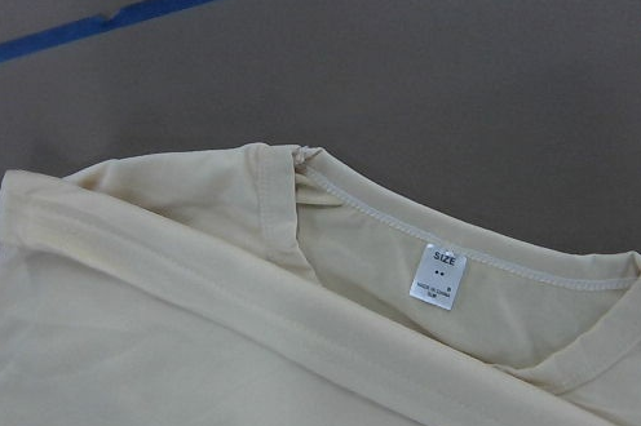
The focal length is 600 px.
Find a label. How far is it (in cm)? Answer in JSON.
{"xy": [438, 275], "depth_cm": 28.3}
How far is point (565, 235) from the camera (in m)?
0.276
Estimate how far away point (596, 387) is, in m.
0.271
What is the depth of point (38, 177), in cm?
30.2
